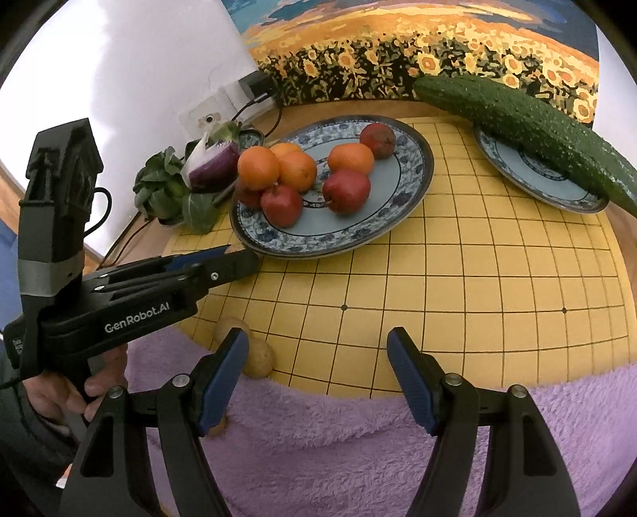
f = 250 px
What gripper opening do I need for the red apple near column 346, row 189? Report lengths in millimetres. Roughly is fine.

31 millimetres

Of the two, the sunflower painting and the small plate near column 401, row 178, which one is farther back?
(A) the sunflower painting
(B) the small plate

A

Let me check the distance from the small plate near column 401, row 178 to the sunflower painting near column 326, row 68.
(A) 126 millimetres
(B) 66 millimetres
(C) 456 millimetres
(D) 239 millimetres

D

How far away does the cucumber sit from the point where this was shot?
(A) 127 millimetres
(B) 78 millimetres
(C) 208 millimetres
(D) 47 millimetres

A

